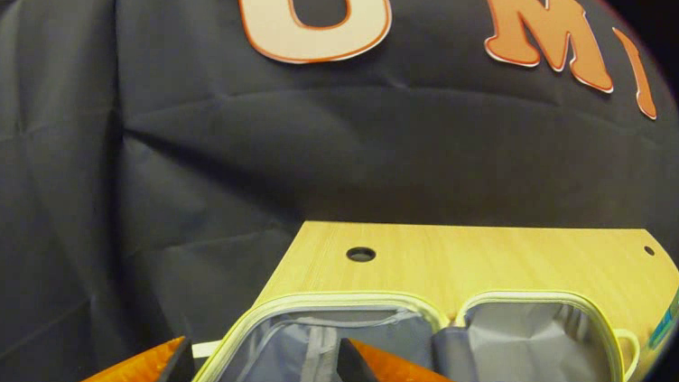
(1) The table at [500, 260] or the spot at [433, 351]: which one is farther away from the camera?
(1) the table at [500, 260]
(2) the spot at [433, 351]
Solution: 1
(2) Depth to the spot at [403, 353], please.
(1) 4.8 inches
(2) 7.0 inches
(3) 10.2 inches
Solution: 3
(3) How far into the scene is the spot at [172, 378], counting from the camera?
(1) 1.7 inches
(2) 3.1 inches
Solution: 2
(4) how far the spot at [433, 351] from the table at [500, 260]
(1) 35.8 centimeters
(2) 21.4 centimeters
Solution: 1
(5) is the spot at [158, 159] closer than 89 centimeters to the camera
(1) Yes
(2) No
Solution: 1
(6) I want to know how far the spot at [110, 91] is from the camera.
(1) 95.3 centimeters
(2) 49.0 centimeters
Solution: 2
